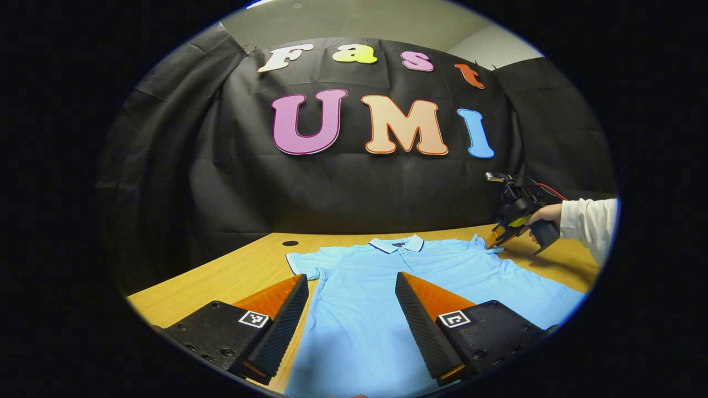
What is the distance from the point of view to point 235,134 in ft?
2.125

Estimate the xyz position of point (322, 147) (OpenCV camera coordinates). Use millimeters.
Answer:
(-120, -234, 640)

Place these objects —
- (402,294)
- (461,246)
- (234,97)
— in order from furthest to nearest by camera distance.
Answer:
(234,97)
(461,246)
(402,294)

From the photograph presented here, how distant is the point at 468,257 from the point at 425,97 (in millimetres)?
761

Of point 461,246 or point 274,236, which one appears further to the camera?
point 274,236

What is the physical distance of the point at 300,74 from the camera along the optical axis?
614 millimetres

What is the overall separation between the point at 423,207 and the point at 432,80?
733 mm

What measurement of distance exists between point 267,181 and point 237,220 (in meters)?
0.276

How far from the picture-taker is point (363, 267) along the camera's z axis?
1.106 ft

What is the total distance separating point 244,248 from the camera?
0.458m

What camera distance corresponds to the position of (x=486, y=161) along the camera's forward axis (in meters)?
0.644

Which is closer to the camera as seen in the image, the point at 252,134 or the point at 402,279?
the point at 402,279

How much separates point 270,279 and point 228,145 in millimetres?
751

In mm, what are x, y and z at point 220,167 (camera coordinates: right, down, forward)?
(-637, -187, 662)

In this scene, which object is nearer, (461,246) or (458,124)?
(461,246)

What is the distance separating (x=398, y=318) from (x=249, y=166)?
0.789 meters

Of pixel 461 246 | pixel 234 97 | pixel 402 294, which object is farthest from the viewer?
pixel 234 97

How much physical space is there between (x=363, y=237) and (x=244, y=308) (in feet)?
1.879

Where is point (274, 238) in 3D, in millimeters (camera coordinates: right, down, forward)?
(-299, 156, 605)

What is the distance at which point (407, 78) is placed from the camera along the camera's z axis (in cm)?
62.6

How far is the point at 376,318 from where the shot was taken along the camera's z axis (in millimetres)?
168

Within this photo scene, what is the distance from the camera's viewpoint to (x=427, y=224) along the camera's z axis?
2.222 feet

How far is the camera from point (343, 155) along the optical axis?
65.1 centimetres
